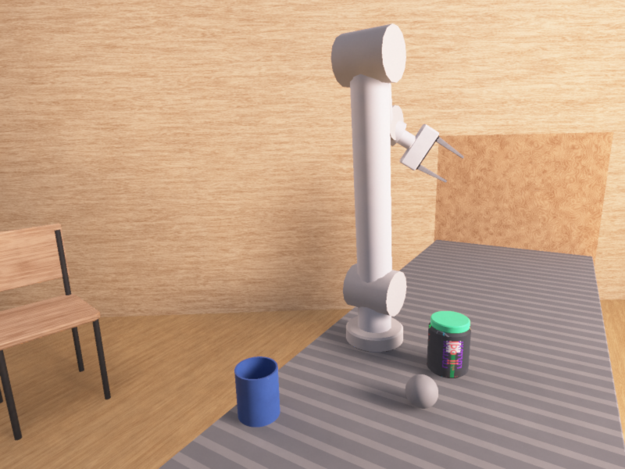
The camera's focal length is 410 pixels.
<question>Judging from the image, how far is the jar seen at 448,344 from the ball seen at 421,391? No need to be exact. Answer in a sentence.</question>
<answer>My estimate is 0.13 m.</answer>
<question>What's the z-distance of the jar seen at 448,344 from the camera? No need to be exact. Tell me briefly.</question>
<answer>Looks like 0.79 m.</answer>
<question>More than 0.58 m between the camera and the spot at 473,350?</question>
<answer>Yes</answer>
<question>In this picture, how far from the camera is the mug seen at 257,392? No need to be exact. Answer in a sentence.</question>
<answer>The depth is 0.67 m.</answer>
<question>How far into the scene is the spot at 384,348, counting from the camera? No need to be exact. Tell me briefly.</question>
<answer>Depth: 0.91 m.</answer>
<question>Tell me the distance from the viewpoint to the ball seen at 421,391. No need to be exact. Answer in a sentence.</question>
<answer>It's roughly 0.70 m from the lens.</answer>
